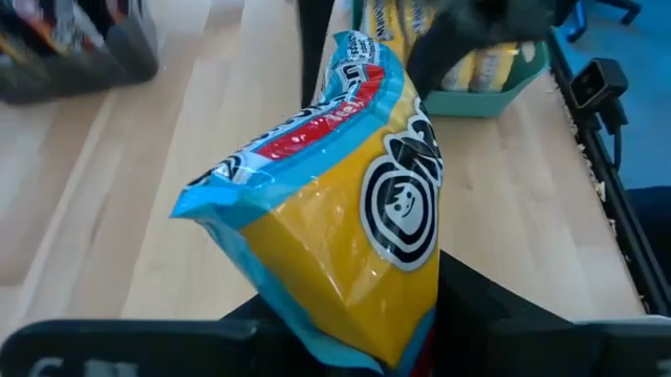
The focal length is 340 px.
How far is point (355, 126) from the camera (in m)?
0.073
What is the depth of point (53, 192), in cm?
34.1
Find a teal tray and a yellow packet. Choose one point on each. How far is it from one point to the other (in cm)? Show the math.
Teal tray: pixel (451, 104), depth ≈ 37.9 cm
Yellow packet: pixel (495, 59), depth ≈ 32.9 cm
Offset in the image plane ≈ 4.1 cm
Depth offset = 37.9 − 32.9 = 5.0 cm
Total distance = √(offset in the image plane² + depth offset²) = √(4.1² + 5.0²) = 6.5 cm
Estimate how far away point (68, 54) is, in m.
0.358
